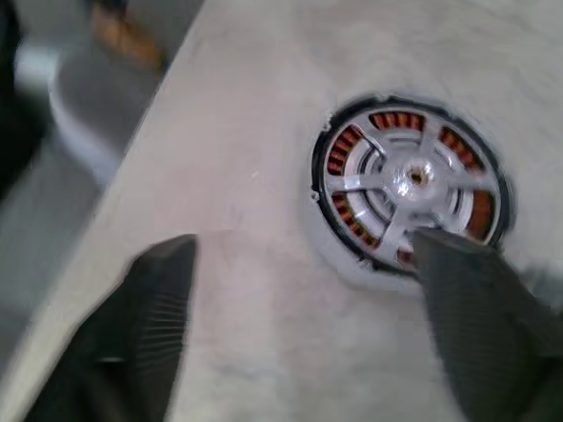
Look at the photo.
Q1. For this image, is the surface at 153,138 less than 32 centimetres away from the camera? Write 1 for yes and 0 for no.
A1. 1

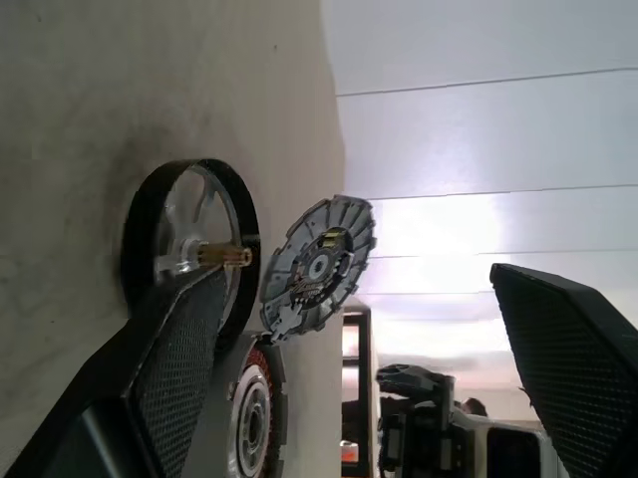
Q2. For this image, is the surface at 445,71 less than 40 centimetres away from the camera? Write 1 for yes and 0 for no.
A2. 0

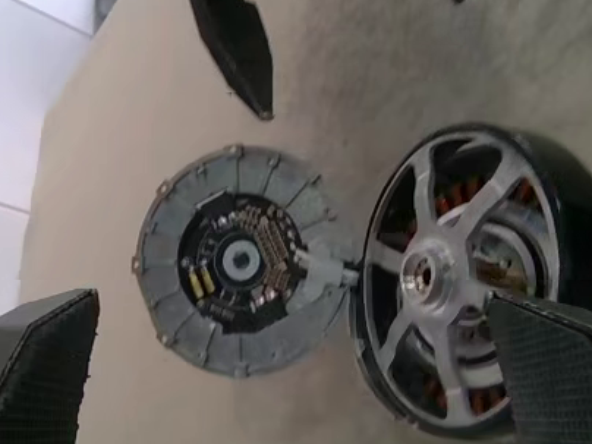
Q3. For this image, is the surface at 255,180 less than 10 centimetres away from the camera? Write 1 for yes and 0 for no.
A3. 0

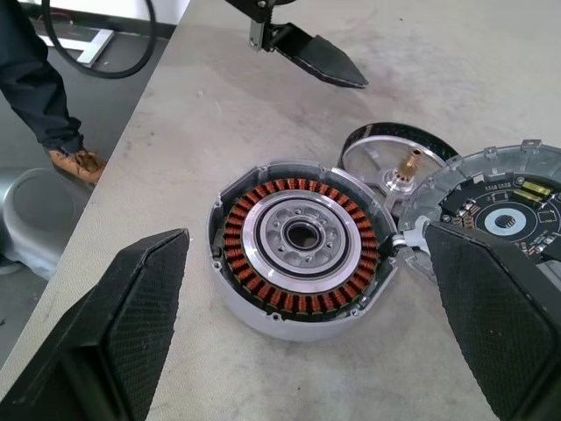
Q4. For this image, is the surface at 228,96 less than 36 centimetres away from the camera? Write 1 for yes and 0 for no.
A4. 1

